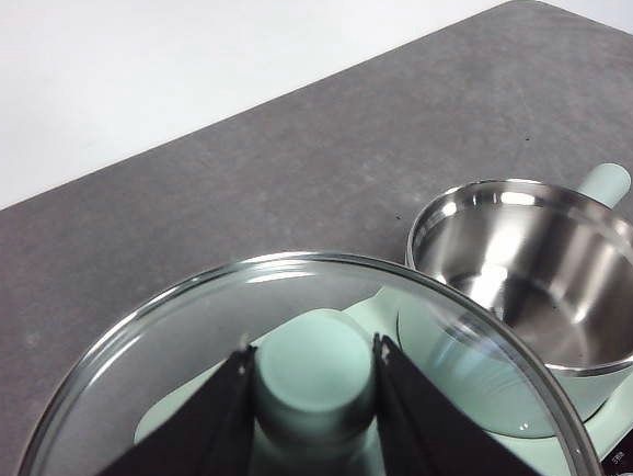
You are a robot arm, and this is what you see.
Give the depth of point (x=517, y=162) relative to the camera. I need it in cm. 60.0 centimeters
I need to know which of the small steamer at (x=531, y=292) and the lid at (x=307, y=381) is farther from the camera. the small steamer
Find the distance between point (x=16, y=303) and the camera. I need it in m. 0.479 meters
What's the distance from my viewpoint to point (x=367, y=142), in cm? 63.5 centimeters
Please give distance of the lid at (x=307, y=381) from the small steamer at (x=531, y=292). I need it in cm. 32.8 centimeters
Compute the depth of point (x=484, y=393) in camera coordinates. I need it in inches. 6.8 inches
